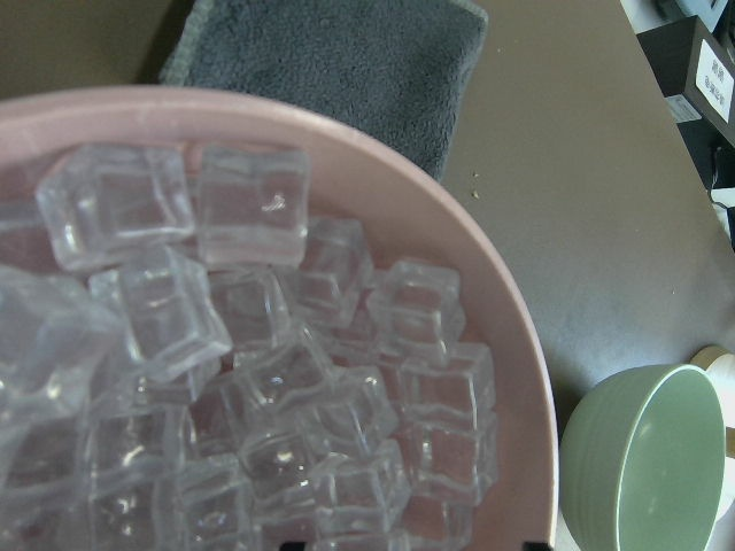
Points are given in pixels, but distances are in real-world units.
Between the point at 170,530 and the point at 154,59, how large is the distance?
14.8cm

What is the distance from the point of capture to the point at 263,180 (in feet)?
0.38

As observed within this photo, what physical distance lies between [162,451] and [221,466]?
2.1 centimetres

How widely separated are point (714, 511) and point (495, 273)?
302mm

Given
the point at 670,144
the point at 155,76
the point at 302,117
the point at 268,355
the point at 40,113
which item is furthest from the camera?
the point at 670,144

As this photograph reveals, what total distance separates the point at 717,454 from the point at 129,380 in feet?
1.20

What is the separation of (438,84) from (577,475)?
0.702 feet

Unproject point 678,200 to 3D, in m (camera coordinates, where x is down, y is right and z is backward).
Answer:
(-0.057, 0.238, -0.408)

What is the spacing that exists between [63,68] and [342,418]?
0.14 metres

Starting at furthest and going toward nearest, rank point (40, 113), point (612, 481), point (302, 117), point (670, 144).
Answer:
point (670, 144) → point (612, 481) → point (302, 117) → point (40, 113)

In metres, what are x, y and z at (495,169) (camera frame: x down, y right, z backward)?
(-0.056, 0.068, -0.285)

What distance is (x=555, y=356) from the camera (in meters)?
0.32

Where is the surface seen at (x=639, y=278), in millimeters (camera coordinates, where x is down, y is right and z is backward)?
(3, 192, -376)

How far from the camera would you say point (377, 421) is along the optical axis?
0.536 ft

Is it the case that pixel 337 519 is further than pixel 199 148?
Yes

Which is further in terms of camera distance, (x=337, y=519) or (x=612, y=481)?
(x=612, y=481)

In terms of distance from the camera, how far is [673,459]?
0.35 m

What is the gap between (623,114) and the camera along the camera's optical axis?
0.36 m

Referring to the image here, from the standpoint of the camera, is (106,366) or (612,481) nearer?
(106,366)

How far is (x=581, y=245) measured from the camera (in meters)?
0.33

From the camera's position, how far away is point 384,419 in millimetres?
165

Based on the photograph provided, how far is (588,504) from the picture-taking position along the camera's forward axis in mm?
274

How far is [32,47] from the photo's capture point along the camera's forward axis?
6.30 inches
